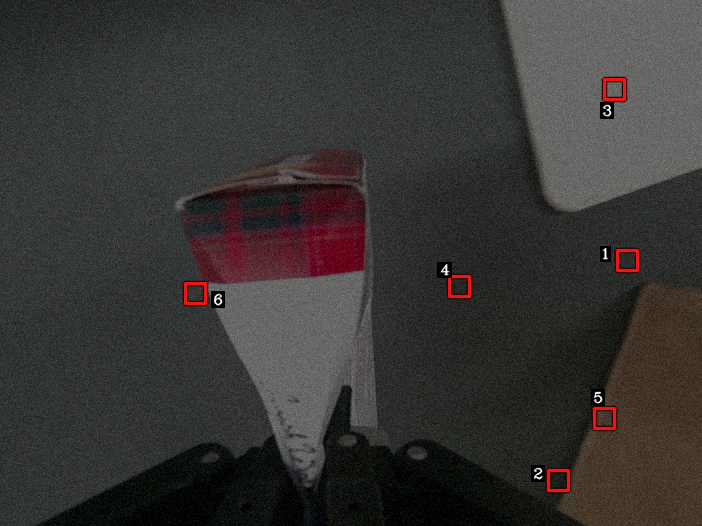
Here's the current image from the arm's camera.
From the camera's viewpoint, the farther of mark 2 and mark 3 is mark 2.
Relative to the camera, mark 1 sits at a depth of 47.7 cm.
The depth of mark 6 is 47.4 cm.
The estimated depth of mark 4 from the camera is 48.1 cm.
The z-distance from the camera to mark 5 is 52.3 cm.
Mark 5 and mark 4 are 25.6 cm apart.
